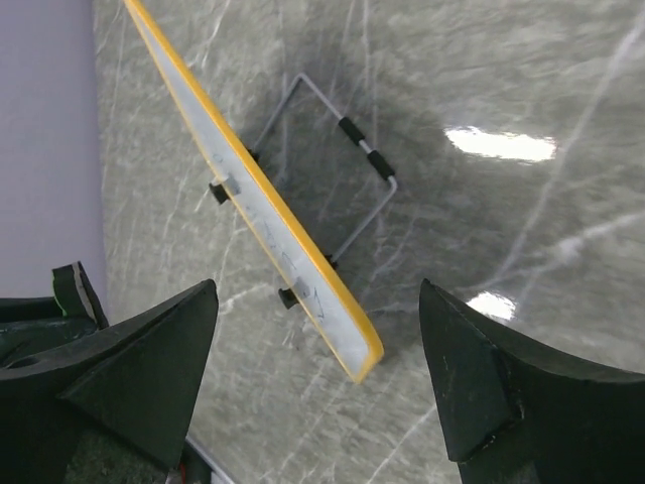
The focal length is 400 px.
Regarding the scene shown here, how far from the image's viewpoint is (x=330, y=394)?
41.1 centimetres

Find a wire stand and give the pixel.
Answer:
(338, 176)

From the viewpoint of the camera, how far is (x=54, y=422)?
6.3cm

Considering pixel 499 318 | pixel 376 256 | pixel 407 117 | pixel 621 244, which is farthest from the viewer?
pixel 376 256

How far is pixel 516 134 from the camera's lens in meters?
0.26

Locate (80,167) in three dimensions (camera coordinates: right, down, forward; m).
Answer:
(-0.449, -0.129, 0.704)

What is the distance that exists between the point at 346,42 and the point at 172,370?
1.017 feet

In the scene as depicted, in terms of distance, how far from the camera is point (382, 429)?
14.64 inches

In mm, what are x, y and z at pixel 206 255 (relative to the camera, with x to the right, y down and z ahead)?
(-164, 21, 523)

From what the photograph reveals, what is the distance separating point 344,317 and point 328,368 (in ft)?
0.79

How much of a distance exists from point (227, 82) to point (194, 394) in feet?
1.31

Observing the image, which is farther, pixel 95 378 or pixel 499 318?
pixel 499 318

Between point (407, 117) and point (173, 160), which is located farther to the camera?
point (173, 160)

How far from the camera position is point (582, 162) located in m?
0.24

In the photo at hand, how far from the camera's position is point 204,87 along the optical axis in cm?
47.2

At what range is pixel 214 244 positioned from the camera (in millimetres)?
506

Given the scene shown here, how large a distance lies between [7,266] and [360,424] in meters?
0.65

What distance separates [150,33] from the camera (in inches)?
9.75
